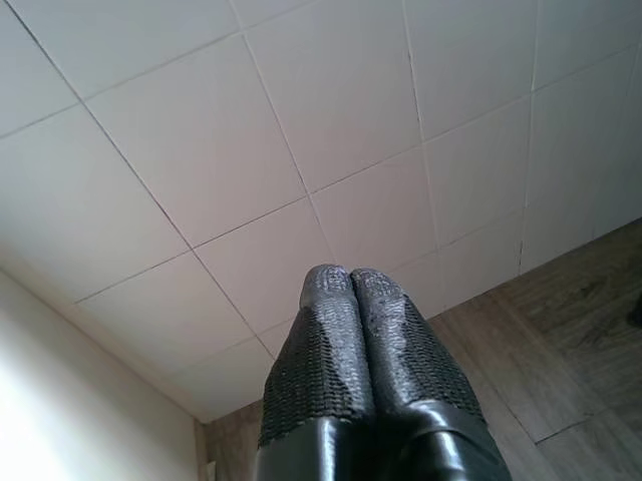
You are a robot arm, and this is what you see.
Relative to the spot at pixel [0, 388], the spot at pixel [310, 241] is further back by ten inches.
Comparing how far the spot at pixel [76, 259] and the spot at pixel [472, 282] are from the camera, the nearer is the spot at pixel [76, 259].
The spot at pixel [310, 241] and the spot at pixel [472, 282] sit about eighteen inches from each other.
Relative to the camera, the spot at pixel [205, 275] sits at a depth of twenty-five inches.
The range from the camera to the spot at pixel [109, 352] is twenty-six inches.
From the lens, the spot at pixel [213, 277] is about twenty-six inches away.
